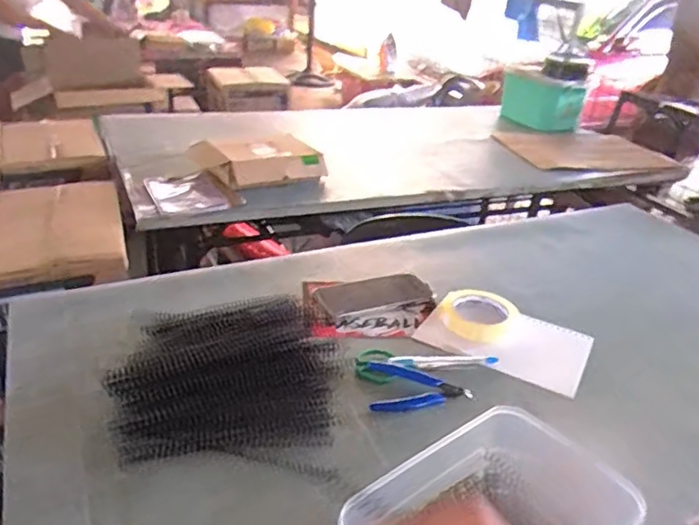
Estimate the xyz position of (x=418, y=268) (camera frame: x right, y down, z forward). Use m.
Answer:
(0.121, 0.010, 1.031)

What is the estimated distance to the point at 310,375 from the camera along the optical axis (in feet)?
2.28

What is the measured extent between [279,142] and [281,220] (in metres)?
0.30

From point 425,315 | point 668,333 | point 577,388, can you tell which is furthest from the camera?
point 668,333

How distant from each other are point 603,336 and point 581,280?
116 millimetres

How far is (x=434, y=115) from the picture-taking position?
8.937ft

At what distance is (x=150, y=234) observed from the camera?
1561mm

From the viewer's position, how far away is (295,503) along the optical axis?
55.8 centimetres

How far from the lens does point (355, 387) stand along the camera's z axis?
69.6 cm

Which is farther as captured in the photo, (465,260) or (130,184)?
(130,184)

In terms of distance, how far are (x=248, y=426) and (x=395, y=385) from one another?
182 mm

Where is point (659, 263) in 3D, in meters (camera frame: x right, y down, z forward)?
(0.575, 0.002, 1.089)

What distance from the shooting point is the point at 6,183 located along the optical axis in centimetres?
187.5

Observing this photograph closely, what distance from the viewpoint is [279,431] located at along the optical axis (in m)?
0.62

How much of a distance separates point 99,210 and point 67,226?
0.10m

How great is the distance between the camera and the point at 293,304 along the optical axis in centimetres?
83.3

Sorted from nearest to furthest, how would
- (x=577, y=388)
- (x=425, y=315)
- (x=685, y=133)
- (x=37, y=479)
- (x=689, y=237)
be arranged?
(x=37, y=479) → (x=577, y=388) → (x=425, y=315) → (x=689, y=237) → (x=685, y=133)

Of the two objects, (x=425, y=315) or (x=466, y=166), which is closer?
(x=425, y=315)

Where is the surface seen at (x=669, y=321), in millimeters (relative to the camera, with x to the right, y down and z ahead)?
(554, 101, 1015)

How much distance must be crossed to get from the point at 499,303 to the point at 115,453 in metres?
0.55

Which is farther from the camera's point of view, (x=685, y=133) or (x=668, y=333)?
(x=685, y=133)

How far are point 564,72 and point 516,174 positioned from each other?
0.87 meters

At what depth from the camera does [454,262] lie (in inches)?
41.46
